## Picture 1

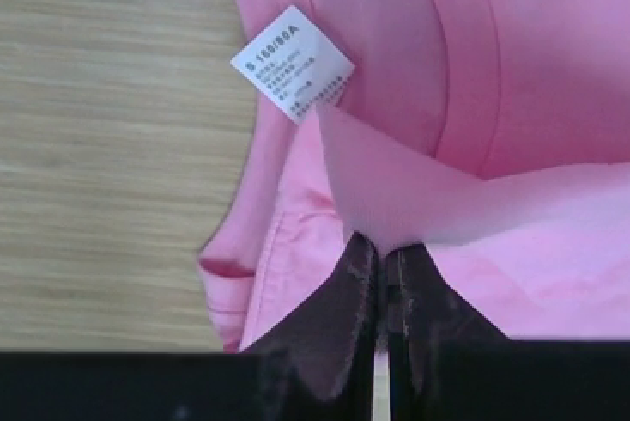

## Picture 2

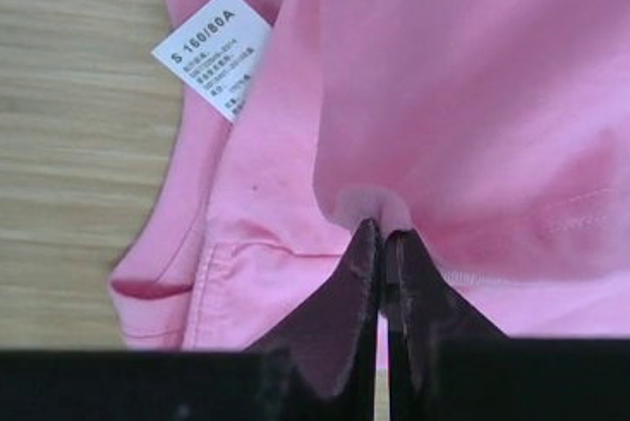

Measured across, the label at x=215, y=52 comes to 30 mm.
